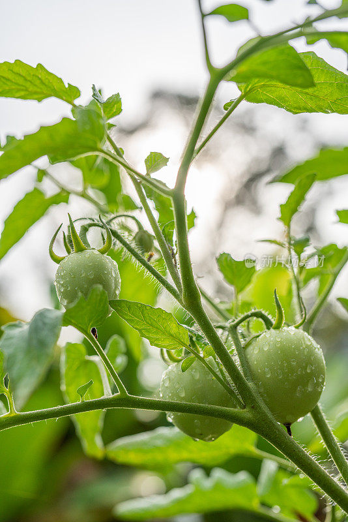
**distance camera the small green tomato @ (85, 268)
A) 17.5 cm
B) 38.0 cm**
B

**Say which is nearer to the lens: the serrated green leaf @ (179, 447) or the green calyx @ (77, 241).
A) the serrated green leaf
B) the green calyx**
B

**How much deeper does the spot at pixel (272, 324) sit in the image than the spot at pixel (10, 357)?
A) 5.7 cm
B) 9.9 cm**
B

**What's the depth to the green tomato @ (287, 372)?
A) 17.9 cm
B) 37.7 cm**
B

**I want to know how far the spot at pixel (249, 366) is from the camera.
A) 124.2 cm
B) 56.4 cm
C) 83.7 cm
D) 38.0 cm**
D

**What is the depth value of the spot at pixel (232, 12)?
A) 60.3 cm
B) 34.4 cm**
B

